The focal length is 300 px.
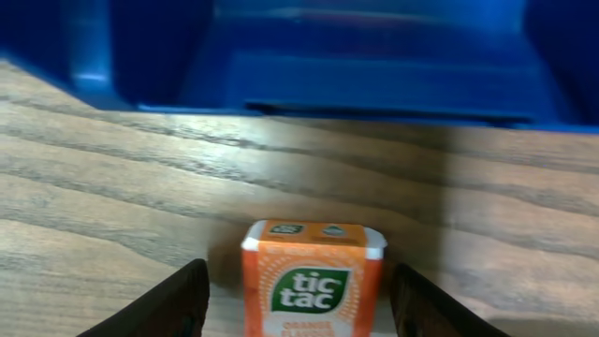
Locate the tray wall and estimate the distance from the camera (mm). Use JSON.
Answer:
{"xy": [375, 98], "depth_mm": 60}

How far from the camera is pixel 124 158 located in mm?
95

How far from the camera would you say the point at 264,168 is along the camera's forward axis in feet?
0.307

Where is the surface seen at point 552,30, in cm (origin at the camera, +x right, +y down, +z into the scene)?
(6.0, -3.2, 6.9)

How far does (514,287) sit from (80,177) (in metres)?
0.144

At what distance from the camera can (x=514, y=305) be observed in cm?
9.7

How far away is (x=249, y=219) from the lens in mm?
97

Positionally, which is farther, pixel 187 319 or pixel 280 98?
pixel 187 319

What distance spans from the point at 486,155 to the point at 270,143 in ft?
0.208

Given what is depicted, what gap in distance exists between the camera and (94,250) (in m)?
0.103

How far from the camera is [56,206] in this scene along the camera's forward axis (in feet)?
0.328

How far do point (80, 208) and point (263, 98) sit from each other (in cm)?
8.0

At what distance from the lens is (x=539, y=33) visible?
0.237ft

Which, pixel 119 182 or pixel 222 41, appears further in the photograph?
pixel 119 182

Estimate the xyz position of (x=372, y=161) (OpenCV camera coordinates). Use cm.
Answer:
(2.4, -0.2, 9.1)

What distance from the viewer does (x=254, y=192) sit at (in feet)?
0.312

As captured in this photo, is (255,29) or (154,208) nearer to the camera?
(255,29)

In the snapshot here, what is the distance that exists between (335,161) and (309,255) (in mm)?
28
